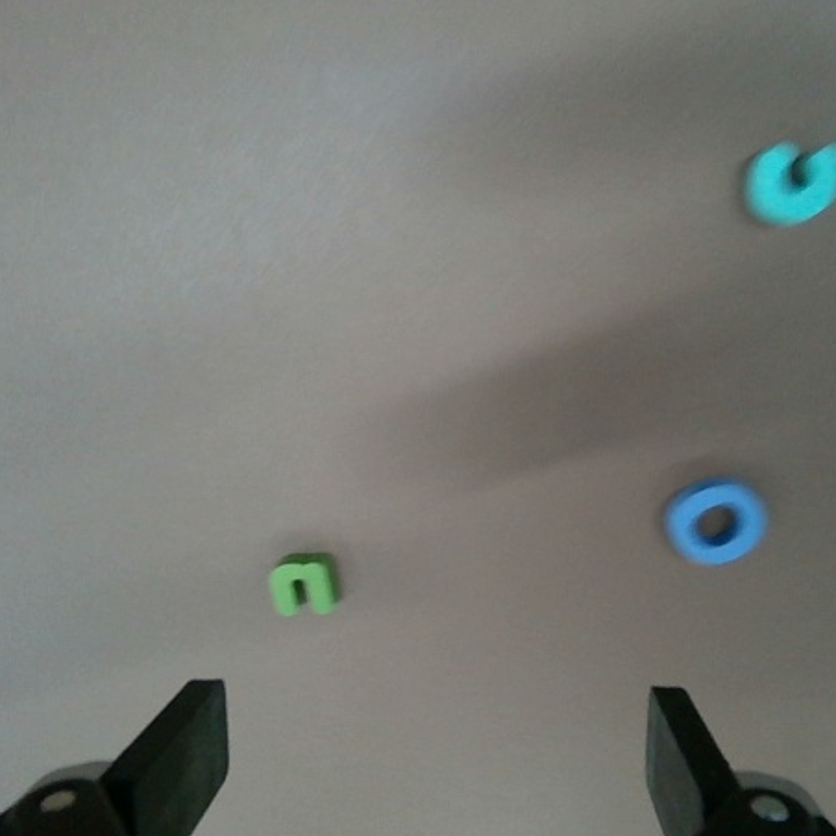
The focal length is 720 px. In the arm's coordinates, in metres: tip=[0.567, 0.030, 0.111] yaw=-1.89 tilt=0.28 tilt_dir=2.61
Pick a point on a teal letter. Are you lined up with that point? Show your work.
Teal letter: at (792, 180)
Going straight down, the gripper lands at: (472, 505)
Error right in the image: about 0.102 m
Error up in the image: about 0.114 m
Image right, in the arm's axes = (cos(yaw), sin(yaw)) = (cos(-1.89), sin(-1.89)) = (-0.314, -0.949)
Image up, in the arm's axes = (-sin(yaw), cos(yaw)) = (0.949, -0.314)
Move = error right * image right + error up * image up = 0.102 * (-0.314, -0.949) + 0.114 * (0.949, -0.314) = (0.076, -0.133) m
New position = tip + move = (0.567, 0.030) + (0.076, -0.133) = (0.643, -0.103) m
Distance to move = sqrt(0.076^2 + (-0.133)^2) = 0.153 m
Lined up (within 0.02 m)? 0.153 >= 0.02, so no
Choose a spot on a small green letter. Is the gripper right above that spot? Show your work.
Small green letter: at (306, 583)
Going straight down, the gripper lands at: (472, 505)
Error right in the image: about -0.068 m
Error up in the image: about -0.034 m
Image right, in the arm's axes = (cos(yaw), sin(yaw)) = (cos(-1.89), sin(-1.89)) = (-0.314, -0.949)
Image up, in the arm's axes = (-sin(yaw), cos(yaw)) = (0.949, -0.314)
Move = error right * image right + error up * image up = -0.068 * (-0.314, -0.949) + (-0.034) * (0.949, -0.314) = (-0.011, 0.075) m
New position = tip + move = (0.567, 0.030) + (-0.011, 0.075) = (0.556, 0.105) m
Distance to move = sqrt((-0.011)^2 + 0.075^2) = 0.076 m
Lined up (within 0.02 m)? 0.076 >= 0.02, so no
